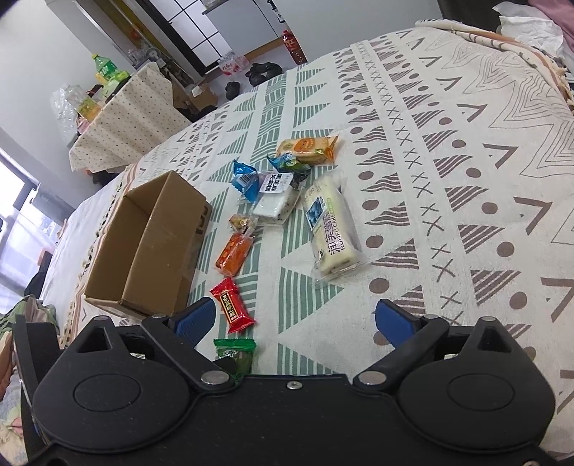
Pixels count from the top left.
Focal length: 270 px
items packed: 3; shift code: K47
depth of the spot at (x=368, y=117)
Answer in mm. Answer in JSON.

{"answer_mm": 347}

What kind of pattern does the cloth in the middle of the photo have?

It has rows of striped leaf-like shapes, dots and zigzag lines on a pale background.

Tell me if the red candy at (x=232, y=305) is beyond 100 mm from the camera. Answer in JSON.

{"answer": true}

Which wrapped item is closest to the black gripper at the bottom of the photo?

The green wrapped item is right next to the black gripper.

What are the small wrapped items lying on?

They are lying on a large pale patterned cloth.

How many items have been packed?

3 items have been packed.

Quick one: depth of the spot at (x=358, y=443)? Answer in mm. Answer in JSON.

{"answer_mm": 37}

